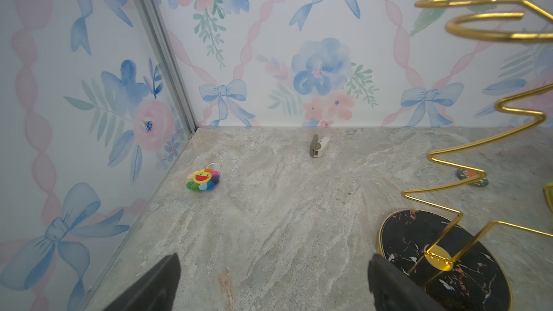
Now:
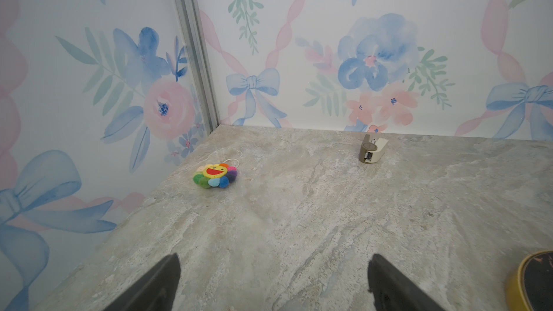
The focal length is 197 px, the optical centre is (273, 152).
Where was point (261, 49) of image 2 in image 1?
[227, 64]
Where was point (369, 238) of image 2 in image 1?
[310, 214]
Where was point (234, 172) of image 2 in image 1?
[217, 176]
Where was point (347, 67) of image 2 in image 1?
[299, 78]
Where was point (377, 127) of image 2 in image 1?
[326, 122]
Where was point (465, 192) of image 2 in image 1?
[374, 175]
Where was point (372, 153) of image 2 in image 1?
[317, 151]
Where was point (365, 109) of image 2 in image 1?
[316, 109]
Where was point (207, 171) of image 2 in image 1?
[195, 177]
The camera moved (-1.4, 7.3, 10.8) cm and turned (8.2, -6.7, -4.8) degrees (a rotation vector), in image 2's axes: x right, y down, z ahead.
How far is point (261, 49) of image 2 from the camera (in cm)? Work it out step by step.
Same point in image 1: (227, 64)
Lens distortion: small, but non-square pixels can throw off triangulation
Depth by eye ~ 45.5 cm
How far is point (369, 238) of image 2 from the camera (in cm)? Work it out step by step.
Same point in image 1: (310, 214)
Lens distortion: small, but non-square pixels can throw off triangulation
Depth by eye ~ 23.5 cm
